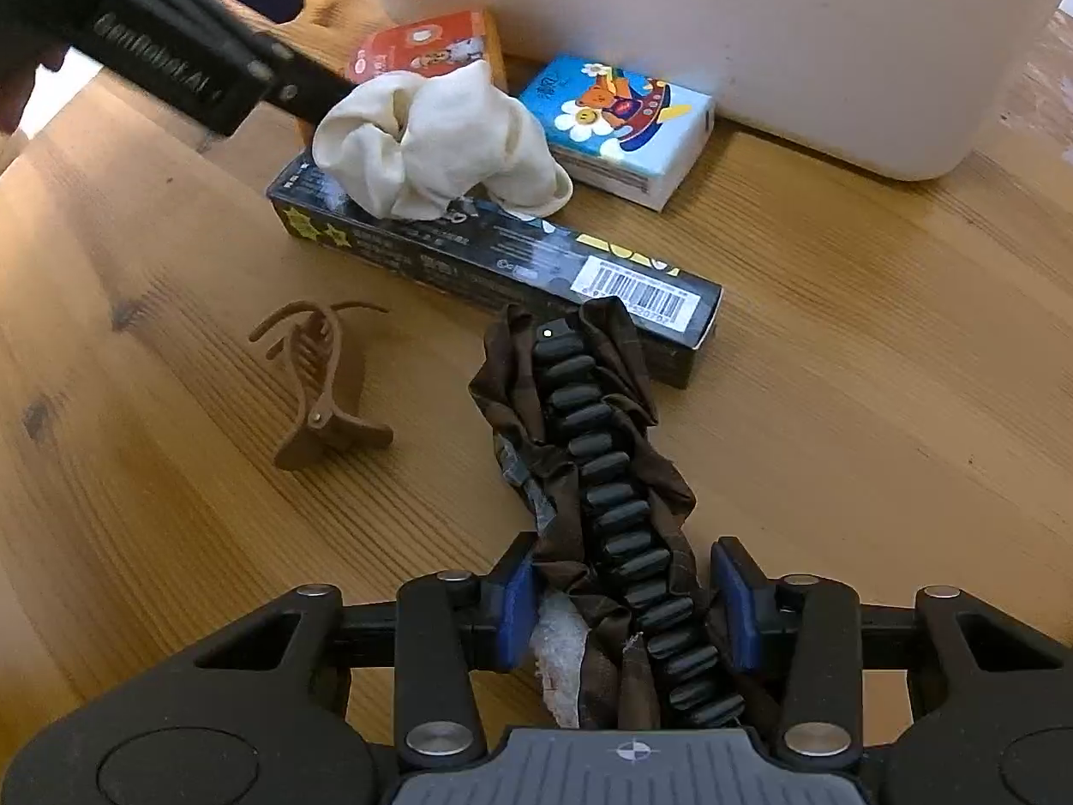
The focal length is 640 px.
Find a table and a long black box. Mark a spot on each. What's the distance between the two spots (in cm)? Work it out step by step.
Table: at (936, 403), depth: about 19.2 cm
Long black box: at (509, 256), depth: about 18.5 cm
Difference in the image plane: about 14.2 cm
Depth difference = 19.2 - 18.5 = 0.7 cm
Distance = sqrt(difference in the image plane^2 + depth difference^2) = sqrt(14.2^2 + 0.7^2) = 14.2 cm
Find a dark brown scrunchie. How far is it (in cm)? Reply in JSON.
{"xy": [585, 453], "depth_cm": 12.8}
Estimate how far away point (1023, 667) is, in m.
0.067
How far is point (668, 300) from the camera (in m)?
0.179
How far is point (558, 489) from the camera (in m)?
0.127
